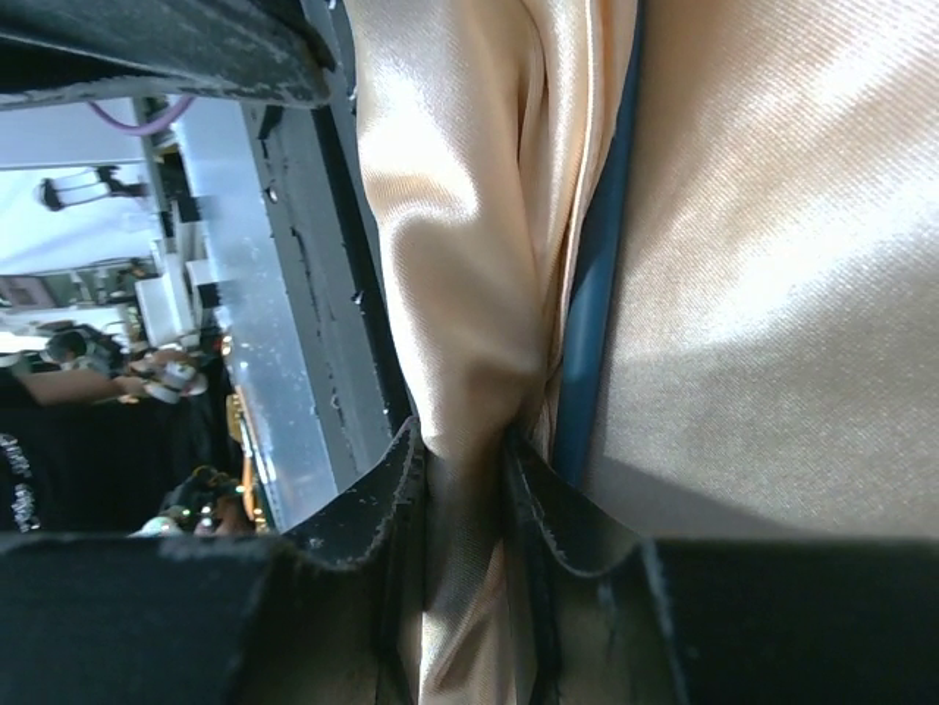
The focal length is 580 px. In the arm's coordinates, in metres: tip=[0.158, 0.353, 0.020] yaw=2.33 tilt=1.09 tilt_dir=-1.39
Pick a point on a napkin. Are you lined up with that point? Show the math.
Napkin: at (462, 382)
Spot straight below the gripper: (514, 419)
Offset right in the picture ≈ 0.023 m (measured in the arm's xy plane; from this camera angle, the point appears left of the landing spot)
Offset up in the picture ≈ 0.026 m
Picture right, in the arm's axes = (cos(yaw), sin(yaw)) = (cos(2.33), sin(2.33)) = (-0.688, 0.725)
Picture up, in the arm's axes = (-sin(yaw), cos(yaw)) = (-0.725, -0.688)
Move = offset right × picture right + offset up × picture up = 0.023 × (-0.688, 0.725) + 0.026 × (-0.725, -0.688) = (-0.035, -0.001) m
New position = tip + move = (0.158, 0.353) + (-0.035, -0.001) = (0.123, 0.352) m
Length of the move = √((-0.035)² + (-0.001)²) = 0.035 m
Lined up (within 0.02 m)? 0.035 ≥ 0.02, so no
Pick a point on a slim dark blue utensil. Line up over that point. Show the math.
Slim dark blue utensil: at (596, 309)
Spot straight below the gripper: (514, 419)
Offset right in the picture ≈ 0.034 m
Offset up in the picture ≈ 0.040 m
Picture right, in the arm's axes = (cos(yaw), sin(yaw)) = (cos(2.33), sin(2.33)) = (-0.688, 0.725)
Picture up, in the arm's axes = (-sin(yaw), cos(yaw)) = (-0.725, -0.688)
Move = offset right × picture right + offset up × picture up = 0.034 × (-0.688, 0.725) + 0.040 × (-0.725, -0.688) = (-0.052, -0.003) m
New position = tip + move = (0.158, 0.353) + (-0.052, -0.003) = (0.106, 0.350) m
Length of the move = √((-0.052)² + (-0.003)²) = 0.052 m
Lined up to begin with (within 0.02 m)? 0.052 ≥ 0.02, so no
